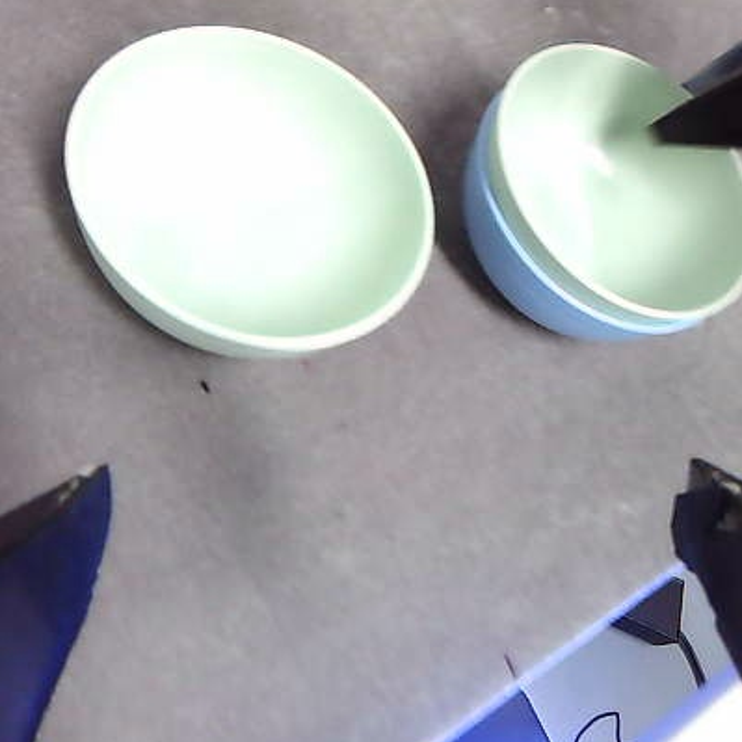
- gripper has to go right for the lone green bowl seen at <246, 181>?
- No.
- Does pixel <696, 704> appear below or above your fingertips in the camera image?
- Below.
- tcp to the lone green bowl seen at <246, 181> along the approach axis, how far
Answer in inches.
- 9.5 inches.
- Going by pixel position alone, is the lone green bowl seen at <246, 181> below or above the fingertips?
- Above.
